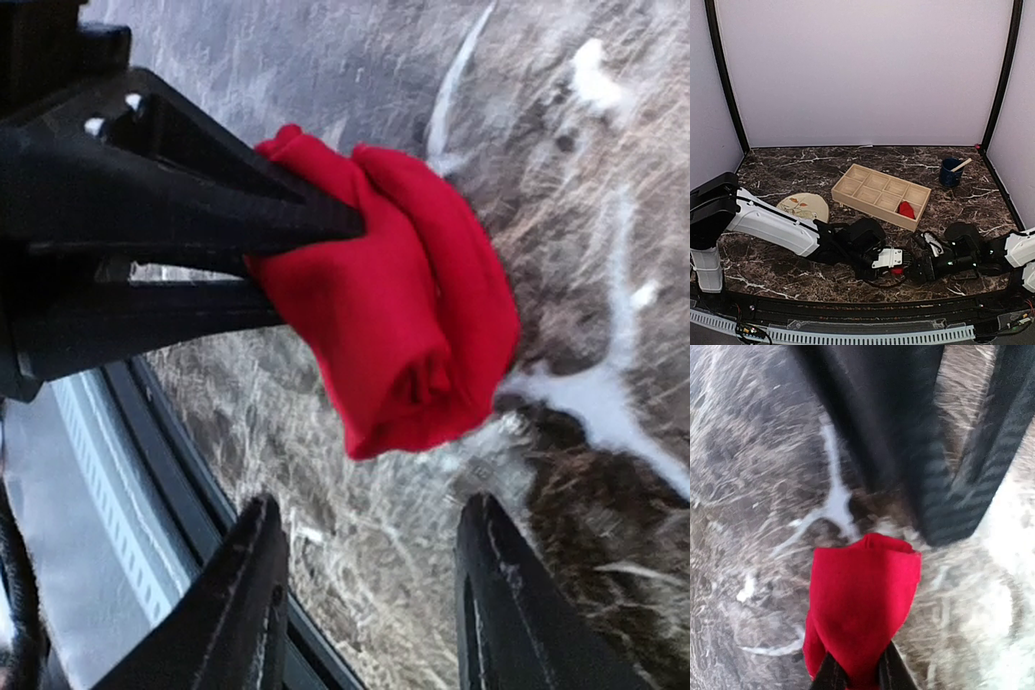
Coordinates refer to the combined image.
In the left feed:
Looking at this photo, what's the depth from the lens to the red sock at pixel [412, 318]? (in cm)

8.3 centimeters or so.

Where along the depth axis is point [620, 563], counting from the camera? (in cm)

Looks like 8.2 centimeters.

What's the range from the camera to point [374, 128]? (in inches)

The depth is 5.0 inches.

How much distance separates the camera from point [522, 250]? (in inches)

Close to 3.9 inches.

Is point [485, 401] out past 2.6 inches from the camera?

yep

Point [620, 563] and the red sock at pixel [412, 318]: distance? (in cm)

Roughly 6.6 centimeters.

